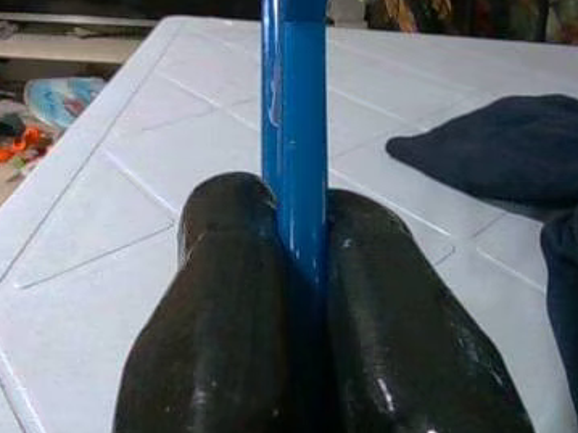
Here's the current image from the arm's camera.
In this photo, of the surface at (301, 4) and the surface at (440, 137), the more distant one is the surface at (440, 137).
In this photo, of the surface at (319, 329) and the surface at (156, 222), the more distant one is the surface at (156, 222).
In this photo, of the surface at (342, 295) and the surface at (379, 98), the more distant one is the surface at (379, 98).
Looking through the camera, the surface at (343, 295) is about seven centimetres away.
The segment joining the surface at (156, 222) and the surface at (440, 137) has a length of twenty-one centimetres.
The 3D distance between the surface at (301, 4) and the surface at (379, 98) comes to forty-nine centimetres.
